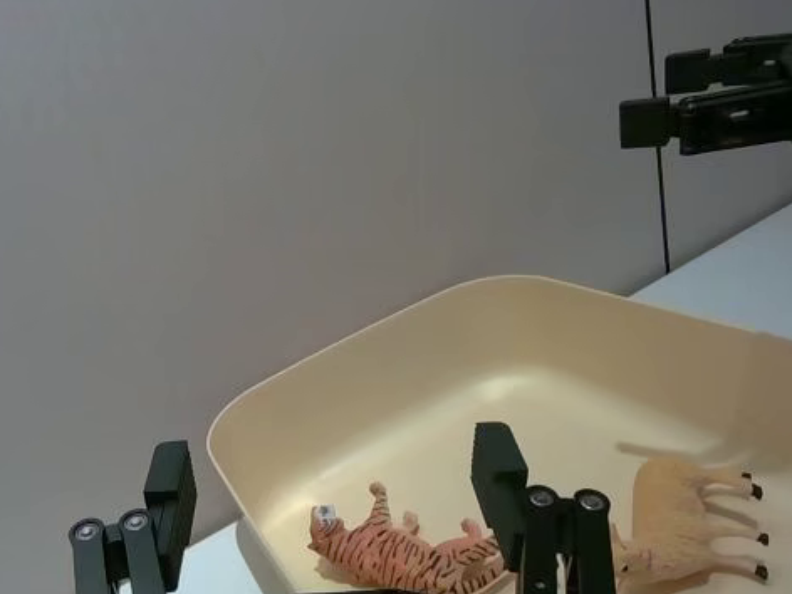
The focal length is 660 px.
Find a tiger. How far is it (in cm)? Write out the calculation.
Position in the image: (386, 556)
Edges: (311, 510), (490, 582)
Span in pixels = √((490 − 311)² + (582 − 510)²) = 193 px
Physical span ≈ 9.6 cm
Depth = focal length × physical span / span in pixels = 660 × 9.6 / 193 = 32.8 cm
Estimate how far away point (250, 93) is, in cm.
36.5
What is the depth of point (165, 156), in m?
0.353
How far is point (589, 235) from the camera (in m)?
0.515
